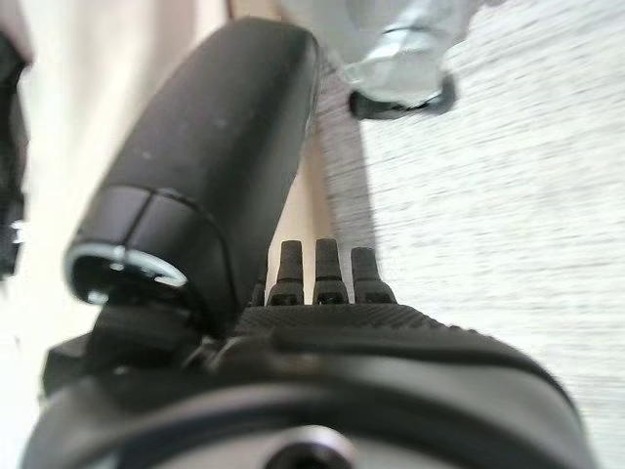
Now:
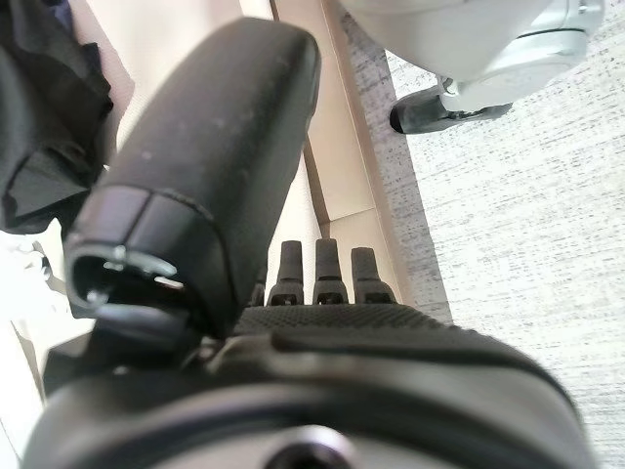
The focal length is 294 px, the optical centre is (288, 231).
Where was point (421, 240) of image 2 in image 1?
[364, 221]
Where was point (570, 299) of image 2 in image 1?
[485, 288]
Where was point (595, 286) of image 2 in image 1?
[508, 279]
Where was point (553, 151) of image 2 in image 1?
[485, 150]
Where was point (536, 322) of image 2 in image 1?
[454, 306]
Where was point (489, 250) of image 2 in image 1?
[421, 236]
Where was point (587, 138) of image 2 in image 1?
[516, 140]
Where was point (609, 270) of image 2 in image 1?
[522, 265]
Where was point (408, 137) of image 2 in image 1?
[363, 123]
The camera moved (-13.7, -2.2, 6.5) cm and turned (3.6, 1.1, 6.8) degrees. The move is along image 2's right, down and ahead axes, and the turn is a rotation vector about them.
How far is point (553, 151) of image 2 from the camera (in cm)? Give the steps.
Match in image 1: (485, 150)
Lens distortion: small
Corrected for the turn = (485, 150) rotated by (-3.6, -1.1, -6.8) degrees = (464, 149)
Parallax in x = 464 - 553 = -89 px
Pixels from centre = 464 - 288 = 176 px
Depth = (focal length × move right - pixels from centre × move ahead) / parallax = (294 × (-13.7) - 176 × 6.5) / (-89) = (-4027.8 - 1144) / (-89) = -5171.8 / (-89) = 58.1 cm
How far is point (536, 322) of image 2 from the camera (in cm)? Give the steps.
Match in image 1: (454, 306)
Lens distortion: small
Corrected for the turn = (454, 306) rotated by (-3.6, -1.1, -6.8) degrees = (458, 305)
Parallax in x = 458 - 536 = -78 px
Pixels from centre = 458 - 288 = 170 px
Depth = (focal length × move right - pixels from centre × move ahead) / parallax = (294 × (-13.7) - 170 × 6.5) / (-78) = (-4027.8 - 1105) / (-78) = -5132.8 / (-78) = 65.8 cm
